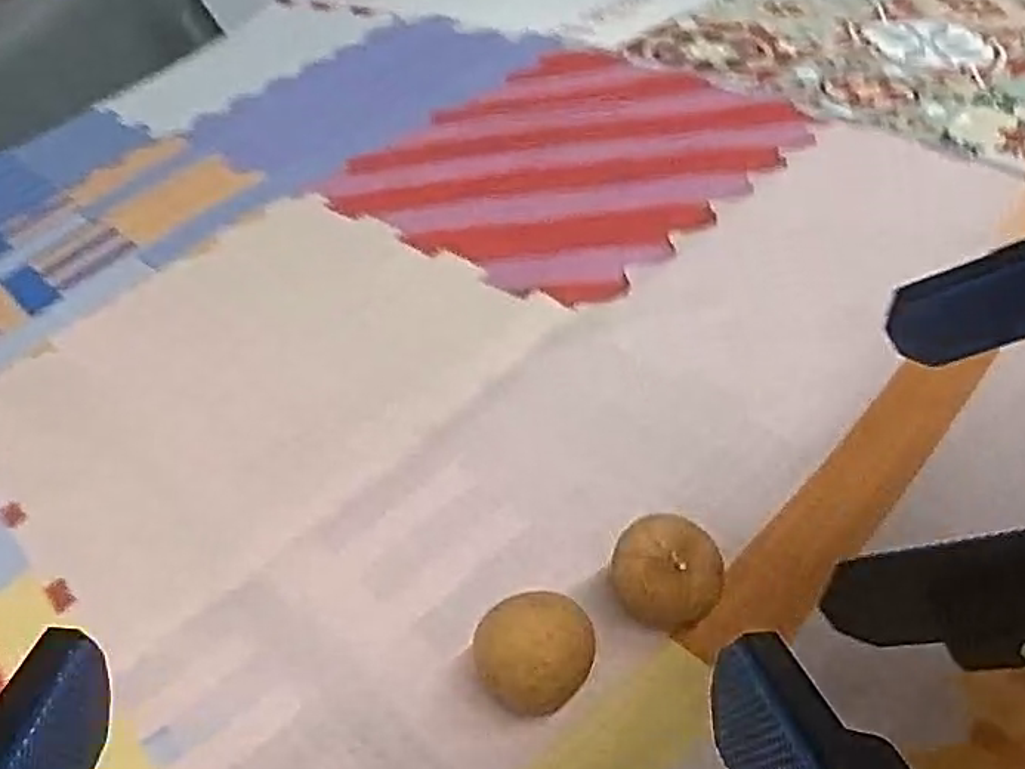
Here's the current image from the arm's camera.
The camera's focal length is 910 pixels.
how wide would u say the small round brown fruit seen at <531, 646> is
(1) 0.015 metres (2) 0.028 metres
(2) 0.028 metres
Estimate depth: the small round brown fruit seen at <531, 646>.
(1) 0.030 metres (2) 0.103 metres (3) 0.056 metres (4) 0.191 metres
(4) 0.191 metres
